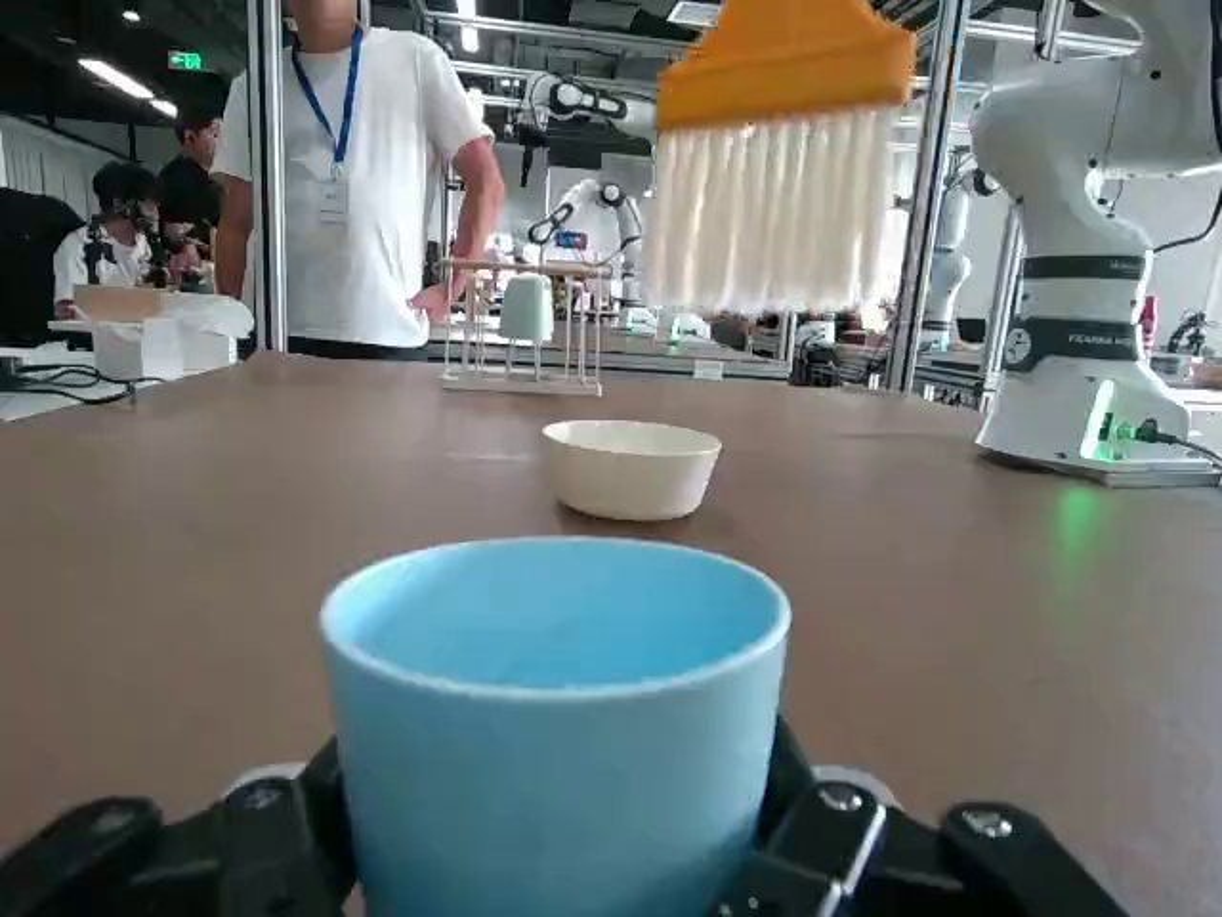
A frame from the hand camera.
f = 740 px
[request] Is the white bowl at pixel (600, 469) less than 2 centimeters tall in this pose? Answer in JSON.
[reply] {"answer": false}
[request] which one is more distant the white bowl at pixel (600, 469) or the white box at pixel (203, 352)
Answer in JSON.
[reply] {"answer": "white box"}
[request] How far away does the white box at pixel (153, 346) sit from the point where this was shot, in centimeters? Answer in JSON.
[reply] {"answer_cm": 97.6}
